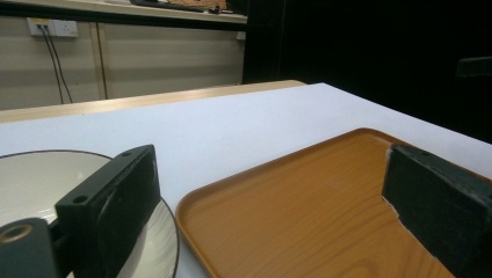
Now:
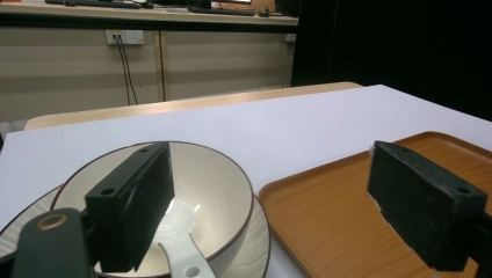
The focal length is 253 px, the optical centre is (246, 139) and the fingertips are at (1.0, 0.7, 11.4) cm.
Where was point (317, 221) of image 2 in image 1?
[243, 230]
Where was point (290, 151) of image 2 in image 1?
[225, 152]
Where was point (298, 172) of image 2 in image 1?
[230, 175]
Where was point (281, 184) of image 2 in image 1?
[208, 191]
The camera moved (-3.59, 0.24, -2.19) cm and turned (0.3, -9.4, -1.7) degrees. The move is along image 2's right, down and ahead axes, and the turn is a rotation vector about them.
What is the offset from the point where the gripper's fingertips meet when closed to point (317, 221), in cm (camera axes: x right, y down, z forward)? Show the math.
Match in image 1: (243, 230)
Lens distortion: small
With the camera's turn undone = (243, 230) rotated by (-0.3, 9.4, 1.7) degrees = (282, 233)
Disparity in x = 282 - 317 = -35 px
Pixels from centre = 282 - 246 = 36 px
Depth = (focal length * move right - pixels from centre * move ahead) / disparity = (253 * (-3.59) - 36 * (-2.19)) / (-35) = (-908.27 - (-78.84)) / (-35) = -829.43 / (-35) = 23.7 cm
Right of the camera = (x - centre x) * depth / focal length = (317 - 246) * 23.7 / 253 = 6.7 cm
Down from the camera = (y - centre y) * depth / focal length = (221 - 139) * 23.7 / 253 = 7.7 cm
Offset = (right, down, depth) - fingertips = (6.7, 7.7, 23.7) - (1.0, 0.7, 11.4) = (5.7, 7.0, 12.3) cm
Would closing now pinch that exact spot? no
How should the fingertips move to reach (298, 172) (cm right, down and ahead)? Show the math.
Match in image 1: (230, 175)
Lens distortion: small
With the camera's turn undone = (230, 175) rotated by (-0.3, 9.4, 1.7) degrees = (271, 177)
Disparity in x = 271 - 298 = -27 px
Pixels from centre = 271 - 246 = 25 px
Depth = (focal length * move right - pixels from centre * move ahead) / disparity = (253 * (-3.59) - 25 * (-2.19)) / (-27) = (-908.27 - (-54.75)) / (-27) = -853.52 / (-27) = 31.6 cm
Right of the camera = (x - centre x) * depth / focal length = (298 - 246) * 31.6 / 253 = 6.5 cm
Down from the camera = (y - centre y) * depth / focal length = (172 - 139) * 31.6 / 253 = 4.1 cm
Offset = (right, down, depth) - fingertips = (6.5, 4.1, 31.6) - (1.0, 0.7, 11.4) = (5.5, 3.4, 20.2) cm
Would closing now pinch that exact spot? no
